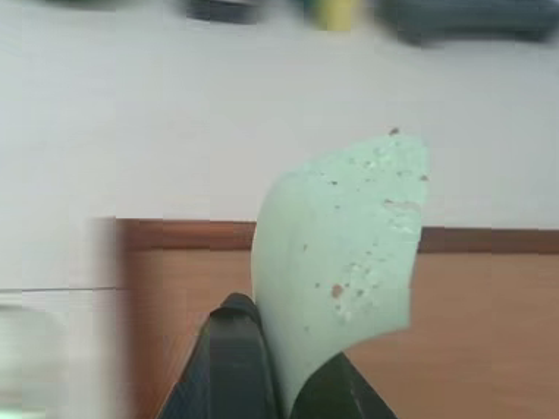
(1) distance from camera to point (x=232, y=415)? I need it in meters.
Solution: The camera is 0.062 meters from point (x=232, y=415).
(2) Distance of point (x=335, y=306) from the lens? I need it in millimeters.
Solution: Somewhere near 71 millimeters.
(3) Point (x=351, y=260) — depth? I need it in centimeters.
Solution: Estimated at 7.3 centimeters.
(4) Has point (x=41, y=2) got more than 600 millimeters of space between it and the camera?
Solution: No
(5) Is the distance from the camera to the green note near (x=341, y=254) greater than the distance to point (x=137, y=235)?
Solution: No
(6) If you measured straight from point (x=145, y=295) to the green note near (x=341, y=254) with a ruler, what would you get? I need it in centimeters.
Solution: Around 17.3 centimeters.
